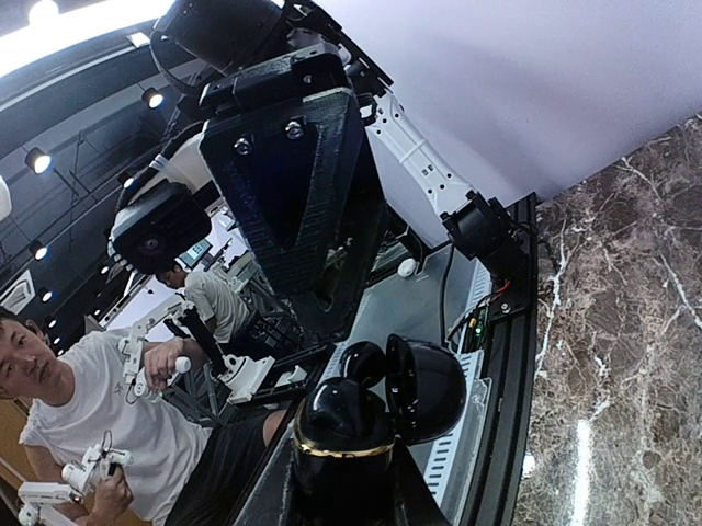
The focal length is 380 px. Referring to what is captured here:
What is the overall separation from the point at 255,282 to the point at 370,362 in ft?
11.29

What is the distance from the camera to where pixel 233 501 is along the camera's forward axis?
32.22 inches

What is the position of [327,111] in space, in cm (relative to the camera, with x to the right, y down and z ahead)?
(-0.5, -5.5, 12.8)

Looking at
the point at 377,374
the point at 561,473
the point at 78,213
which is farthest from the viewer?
the point at 78,213

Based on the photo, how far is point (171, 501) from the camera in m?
0.81

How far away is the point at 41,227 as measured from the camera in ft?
11.39

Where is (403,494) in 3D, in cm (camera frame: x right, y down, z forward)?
(1.3, 4.7, 6.6)

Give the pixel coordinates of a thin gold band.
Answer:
(329, 453)

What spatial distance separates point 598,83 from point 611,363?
1.513ft

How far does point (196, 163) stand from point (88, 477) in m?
0.94

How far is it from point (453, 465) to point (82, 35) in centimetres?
79.3

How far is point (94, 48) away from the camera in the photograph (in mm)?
452

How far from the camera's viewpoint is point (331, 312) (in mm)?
152

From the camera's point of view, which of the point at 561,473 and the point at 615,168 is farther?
the point at 615,168

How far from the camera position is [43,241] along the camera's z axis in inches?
139.71

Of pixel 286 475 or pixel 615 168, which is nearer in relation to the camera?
pixel 286 475

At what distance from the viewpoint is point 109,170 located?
4.17 meters

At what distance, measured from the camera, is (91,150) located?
371.4 cm
